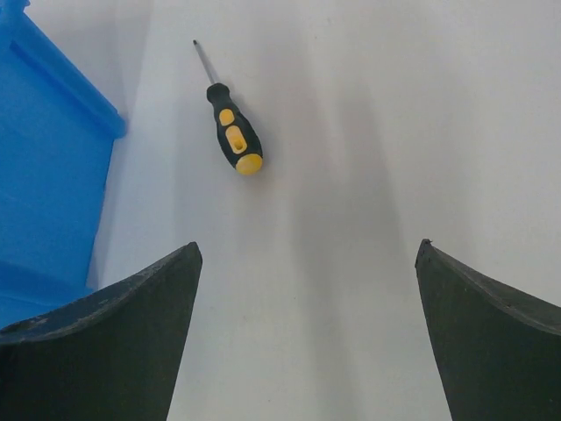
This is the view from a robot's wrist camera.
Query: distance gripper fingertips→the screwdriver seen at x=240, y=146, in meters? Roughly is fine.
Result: about 0.11 m
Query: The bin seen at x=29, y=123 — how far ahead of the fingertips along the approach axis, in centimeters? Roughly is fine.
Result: about 9 cm
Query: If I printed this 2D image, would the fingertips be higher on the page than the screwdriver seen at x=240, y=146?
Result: no
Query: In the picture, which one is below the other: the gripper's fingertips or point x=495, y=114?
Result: the gripper's fingertips
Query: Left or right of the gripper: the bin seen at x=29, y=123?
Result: left
